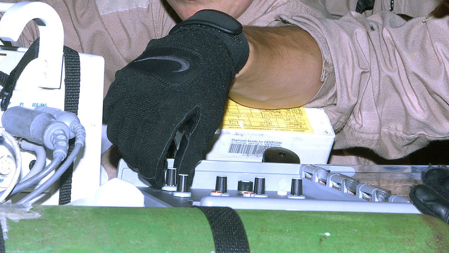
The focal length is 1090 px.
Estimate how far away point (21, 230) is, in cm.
74.0
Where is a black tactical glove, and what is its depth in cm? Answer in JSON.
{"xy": [174, 93], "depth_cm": 91.2}
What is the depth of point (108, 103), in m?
0.94
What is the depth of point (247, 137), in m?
1.01
